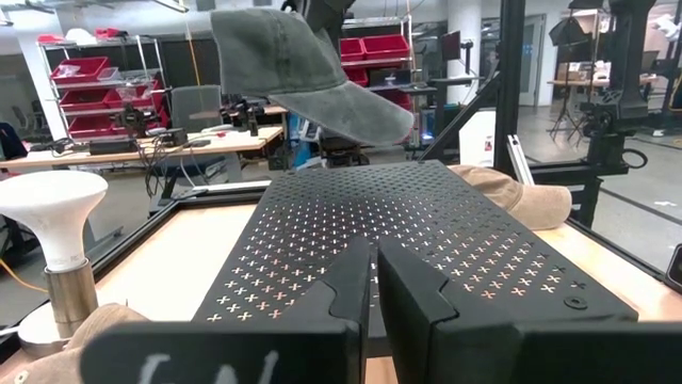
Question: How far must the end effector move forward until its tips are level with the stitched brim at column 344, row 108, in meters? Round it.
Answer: About 0.23 m, forward only.

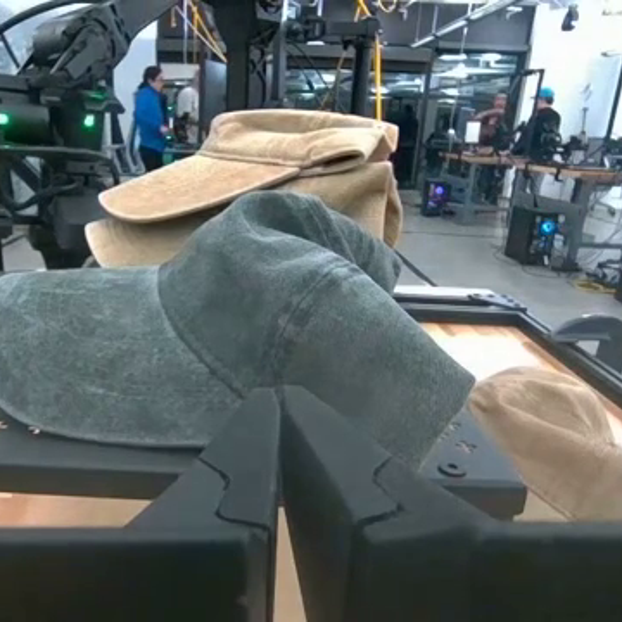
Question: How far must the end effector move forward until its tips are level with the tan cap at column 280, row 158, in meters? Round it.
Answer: About 0.24 m, forward only.

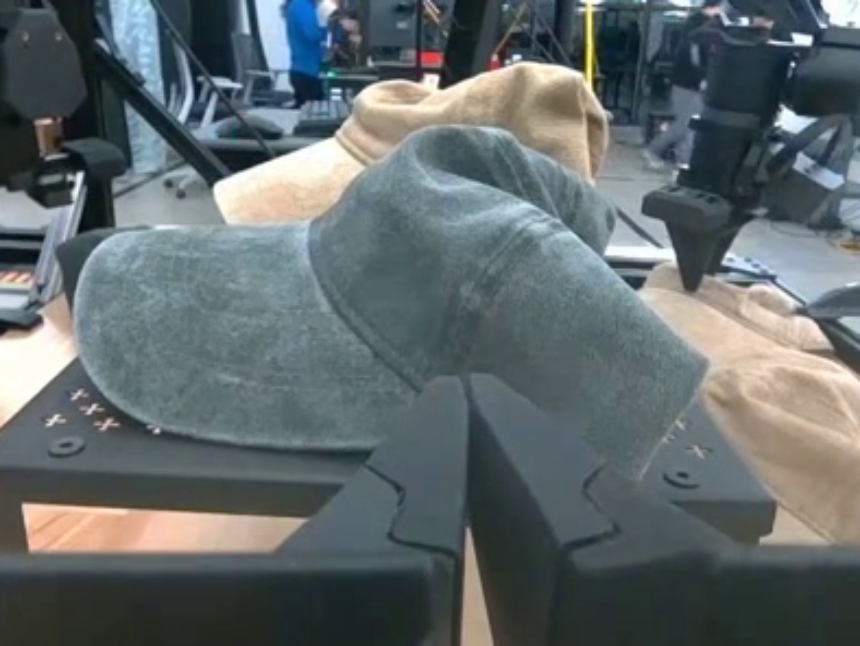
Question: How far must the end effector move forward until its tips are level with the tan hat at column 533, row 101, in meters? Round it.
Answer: About 0.22 m, forward only.

